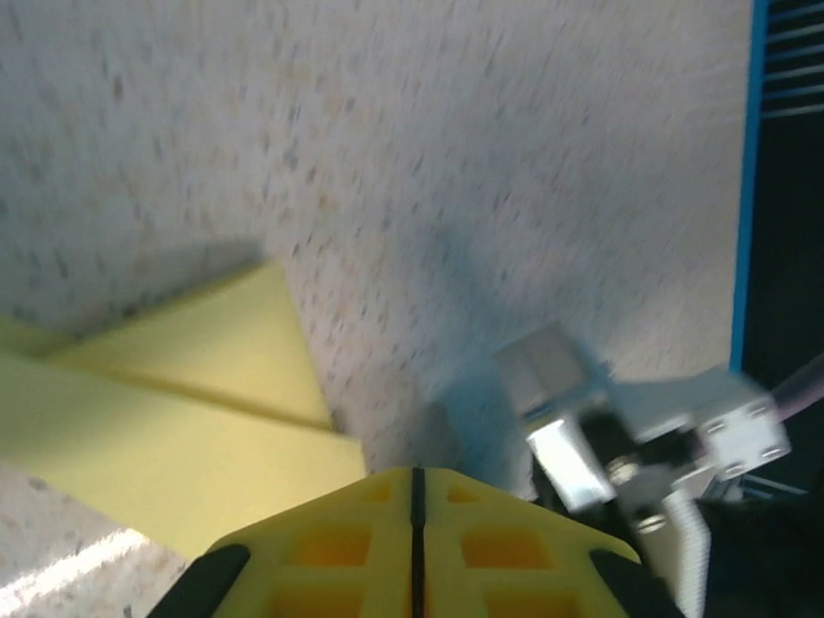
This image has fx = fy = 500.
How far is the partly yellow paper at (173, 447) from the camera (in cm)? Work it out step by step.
Actual size ≈ 3.6 cm
Edge pixels: (152, 537), (186, 398)
Size in the image = √((186 − 152)² + (537 − 398)²) = 143 px
Distance from the camera = focal length × actual size / size in the image = 500 × 3.6 / 143 = 12.6 cm
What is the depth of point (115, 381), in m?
0.116
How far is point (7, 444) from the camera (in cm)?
10.3
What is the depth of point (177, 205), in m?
0.122
